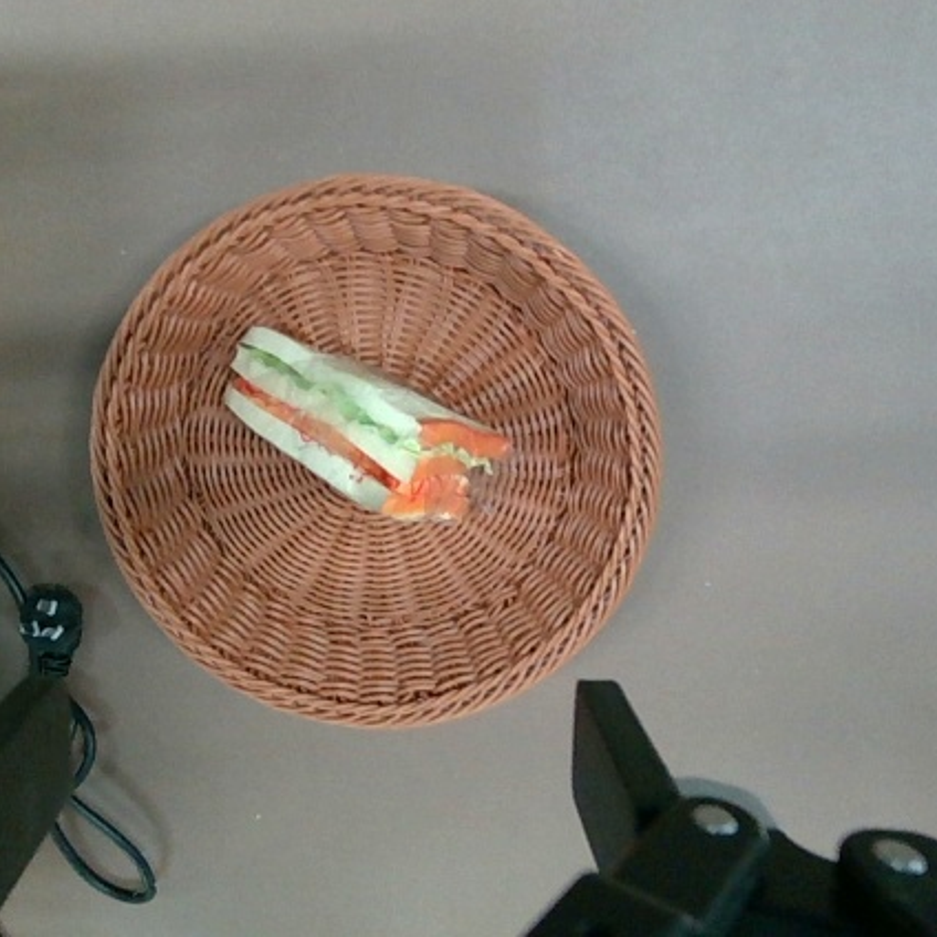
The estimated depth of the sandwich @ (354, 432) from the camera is 38.3 centimeters.
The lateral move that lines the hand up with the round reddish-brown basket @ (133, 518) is 12.6 centimeters left.
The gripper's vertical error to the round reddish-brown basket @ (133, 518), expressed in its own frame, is 5.1 centimeters down.
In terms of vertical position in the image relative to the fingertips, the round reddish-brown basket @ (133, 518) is further up.
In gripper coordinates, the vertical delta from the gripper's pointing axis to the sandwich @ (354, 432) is 0.9 centimeters up.
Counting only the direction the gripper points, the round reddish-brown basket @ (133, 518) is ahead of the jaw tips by 29.6 centimeters.
